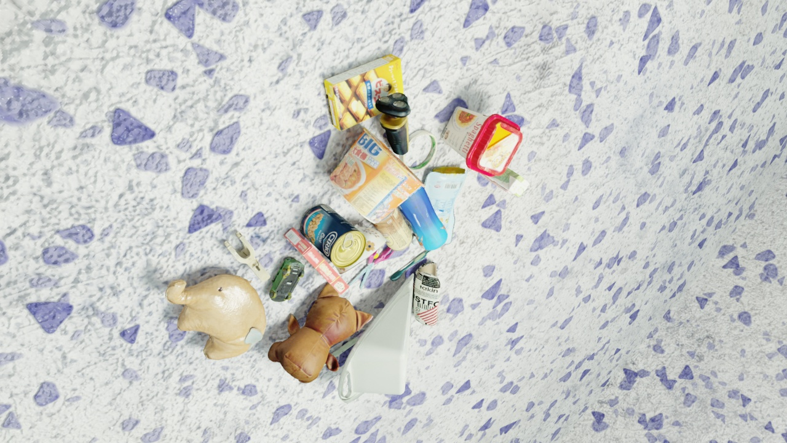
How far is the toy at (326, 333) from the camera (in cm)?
114.3
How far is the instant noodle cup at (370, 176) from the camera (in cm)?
100.3
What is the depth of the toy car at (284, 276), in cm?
106.6
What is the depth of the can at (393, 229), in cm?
114.7
